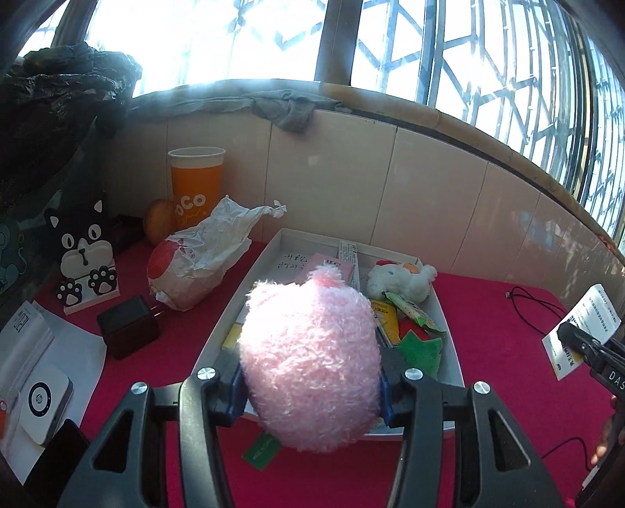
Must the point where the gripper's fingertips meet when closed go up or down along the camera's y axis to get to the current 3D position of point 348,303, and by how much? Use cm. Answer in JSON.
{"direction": "up", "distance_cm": 1.9}

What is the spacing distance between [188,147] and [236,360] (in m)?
0.400

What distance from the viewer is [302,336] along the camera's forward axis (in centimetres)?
8.3

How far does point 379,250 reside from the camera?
0.403 metres

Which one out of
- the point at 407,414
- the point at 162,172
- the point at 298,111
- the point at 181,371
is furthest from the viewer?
the point at 162,172

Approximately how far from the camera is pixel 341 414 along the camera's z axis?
6.9 cm

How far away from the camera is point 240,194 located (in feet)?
1.287

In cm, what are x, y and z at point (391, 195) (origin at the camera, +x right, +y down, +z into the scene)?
(13.9, -11.7, 38.3)

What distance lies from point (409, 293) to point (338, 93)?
0.333 meters

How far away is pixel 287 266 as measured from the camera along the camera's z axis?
0.385 metres

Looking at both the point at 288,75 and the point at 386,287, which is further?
the point at 288,75

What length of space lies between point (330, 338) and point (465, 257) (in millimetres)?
480

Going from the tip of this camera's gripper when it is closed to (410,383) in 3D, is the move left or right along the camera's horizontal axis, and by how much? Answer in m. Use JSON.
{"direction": "right", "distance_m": 0.035}

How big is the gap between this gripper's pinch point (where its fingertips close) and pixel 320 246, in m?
0.289

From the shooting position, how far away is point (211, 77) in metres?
0.410

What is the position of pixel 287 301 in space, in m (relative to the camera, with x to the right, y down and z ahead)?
(-0.009, 0.014, 0.095)

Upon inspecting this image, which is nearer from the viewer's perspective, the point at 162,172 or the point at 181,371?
the point at 181,371

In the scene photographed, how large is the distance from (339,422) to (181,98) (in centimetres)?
47.9

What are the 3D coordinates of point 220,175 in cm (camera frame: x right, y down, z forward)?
(-13.2, -13.3, 32.4)

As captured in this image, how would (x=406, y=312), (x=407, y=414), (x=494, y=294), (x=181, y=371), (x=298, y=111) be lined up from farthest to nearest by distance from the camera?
(x=494, y=294)
(x=298, y=111)
(x=406, y=312)
(x=181, y=371)
(x=407, y=414)

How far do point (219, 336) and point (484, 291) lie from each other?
497 millimetres

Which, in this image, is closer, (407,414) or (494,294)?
(407,414)

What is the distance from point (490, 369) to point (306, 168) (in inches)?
16.39

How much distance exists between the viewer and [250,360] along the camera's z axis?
8.2 centimetres

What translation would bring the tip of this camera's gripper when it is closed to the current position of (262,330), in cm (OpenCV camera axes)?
(-1.8, -1.0, -4.4)

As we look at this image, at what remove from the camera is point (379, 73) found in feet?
1.395

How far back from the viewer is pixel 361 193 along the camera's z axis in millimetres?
384
